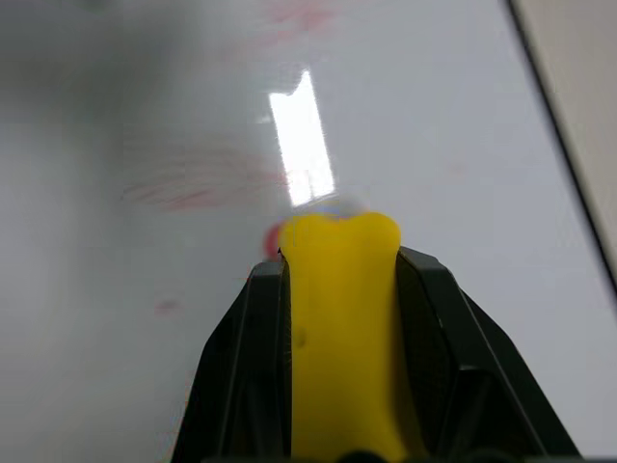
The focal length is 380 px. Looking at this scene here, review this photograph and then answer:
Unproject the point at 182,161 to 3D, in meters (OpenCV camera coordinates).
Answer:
(-0.042, -0.024, 0.131)

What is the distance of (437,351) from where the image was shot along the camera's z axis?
0.213 feet

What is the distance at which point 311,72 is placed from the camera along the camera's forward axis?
0.473ft

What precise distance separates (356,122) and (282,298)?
92 mm

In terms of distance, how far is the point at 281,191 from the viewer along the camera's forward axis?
134 millimetres

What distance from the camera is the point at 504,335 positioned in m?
0.07

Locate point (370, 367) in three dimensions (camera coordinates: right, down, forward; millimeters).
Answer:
(14, 29, 81)

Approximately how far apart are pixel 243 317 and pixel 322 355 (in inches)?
0.90

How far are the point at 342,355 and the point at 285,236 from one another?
0.03 metres

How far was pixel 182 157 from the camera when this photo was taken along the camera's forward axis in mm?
131

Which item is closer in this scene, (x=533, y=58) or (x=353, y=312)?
(x=353, y=312)

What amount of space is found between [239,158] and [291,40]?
2.02 inches

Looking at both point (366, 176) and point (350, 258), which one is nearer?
point (350, 258)

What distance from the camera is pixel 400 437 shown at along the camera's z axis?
2.92 inches

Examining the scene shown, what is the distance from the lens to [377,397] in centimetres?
7.8

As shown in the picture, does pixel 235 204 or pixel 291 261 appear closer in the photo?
pixel 291 261

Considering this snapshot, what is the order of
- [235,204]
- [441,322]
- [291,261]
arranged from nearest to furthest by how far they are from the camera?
[441,322]
[291,261]
[235,204]

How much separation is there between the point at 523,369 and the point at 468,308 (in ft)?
0.04

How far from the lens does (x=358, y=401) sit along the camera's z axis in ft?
0.25

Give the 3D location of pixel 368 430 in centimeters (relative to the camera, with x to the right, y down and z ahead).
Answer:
(1.3, 3.9, 7.5)

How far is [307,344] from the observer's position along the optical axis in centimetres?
8.3

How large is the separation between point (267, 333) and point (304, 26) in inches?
4.94

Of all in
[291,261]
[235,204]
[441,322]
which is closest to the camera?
[441,322]
